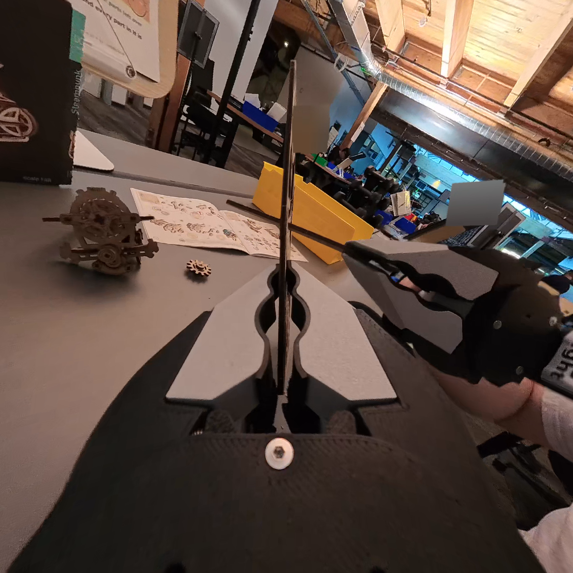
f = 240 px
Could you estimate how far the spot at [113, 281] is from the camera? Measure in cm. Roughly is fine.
22 centimeters from the camera.

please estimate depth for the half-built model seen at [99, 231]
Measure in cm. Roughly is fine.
That's 21 centimeters.

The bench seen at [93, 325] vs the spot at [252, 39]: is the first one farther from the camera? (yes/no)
No

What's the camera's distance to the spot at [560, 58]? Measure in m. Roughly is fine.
3.36 meters from the camera.

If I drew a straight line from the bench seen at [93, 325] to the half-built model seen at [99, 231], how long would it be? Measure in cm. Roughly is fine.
Around 8 centimeters, point to point.

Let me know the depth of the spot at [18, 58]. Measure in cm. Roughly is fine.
Maybe 20 centimeters.

